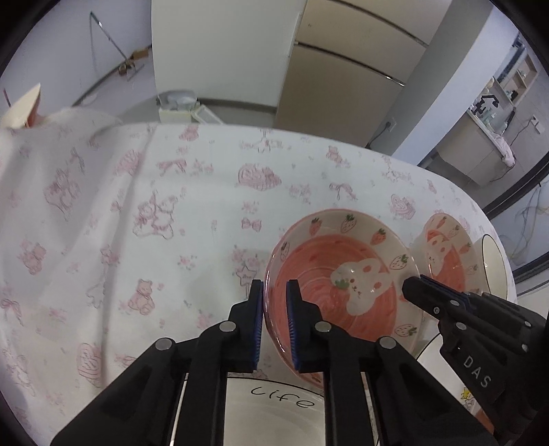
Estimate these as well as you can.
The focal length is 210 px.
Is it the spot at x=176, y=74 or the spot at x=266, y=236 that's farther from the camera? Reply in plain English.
From the camera's viewpoint, the farther of the spot at x=176, y=74 and the spot at x=266, y=236 is the spot at x=176, y=74.
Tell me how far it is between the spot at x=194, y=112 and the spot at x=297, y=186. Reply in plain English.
The spot at x=194, y=112 and the spot at x=297, y=186 are 1209 mm apart.
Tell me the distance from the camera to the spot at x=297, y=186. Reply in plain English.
Along the camera's viewing axis, the spot at x=297, y=186 is 222 mm out.
